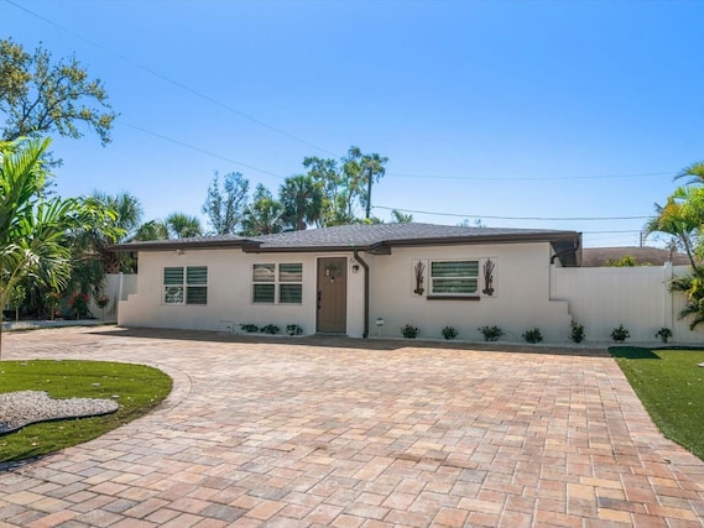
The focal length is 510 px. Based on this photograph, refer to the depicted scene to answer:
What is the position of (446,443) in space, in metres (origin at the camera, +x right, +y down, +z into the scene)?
(0.83, 1.58, 4.50)

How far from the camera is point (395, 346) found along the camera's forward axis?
12.0m

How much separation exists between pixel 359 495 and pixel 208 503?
96 cm

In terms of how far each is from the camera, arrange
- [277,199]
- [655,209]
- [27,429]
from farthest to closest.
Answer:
[277,199], [655,209], [27,429]

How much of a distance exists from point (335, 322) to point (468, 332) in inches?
145

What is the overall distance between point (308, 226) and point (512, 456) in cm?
3198

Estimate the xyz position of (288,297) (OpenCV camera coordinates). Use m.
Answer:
(-1.87, 0.99, 15.17)

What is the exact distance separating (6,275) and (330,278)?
995cm

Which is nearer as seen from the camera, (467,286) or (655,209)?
(467,286)

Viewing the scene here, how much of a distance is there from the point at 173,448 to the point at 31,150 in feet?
10.0

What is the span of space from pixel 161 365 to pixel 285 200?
2651 centimetres

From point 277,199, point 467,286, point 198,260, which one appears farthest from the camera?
point 277,199

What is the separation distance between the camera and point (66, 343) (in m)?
12.5

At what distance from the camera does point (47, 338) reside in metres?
13.5

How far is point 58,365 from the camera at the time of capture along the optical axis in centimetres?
873

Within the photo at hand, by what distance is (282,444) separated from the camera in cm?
445

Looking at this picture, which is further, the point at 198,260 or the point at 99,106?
the point at 99,106

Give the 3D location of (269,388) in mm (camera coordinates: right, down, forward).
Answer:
(-1121, 1688, 6927)

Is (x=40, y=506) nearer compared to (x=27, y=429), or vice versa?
(x=40, y=506)

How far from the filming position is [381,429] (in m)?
4.93

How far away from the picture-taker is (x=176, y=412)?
563 centimetres

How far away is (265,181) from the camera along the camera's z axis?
36944 millimetres

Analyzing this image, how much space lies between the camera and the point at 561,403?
6.11 m
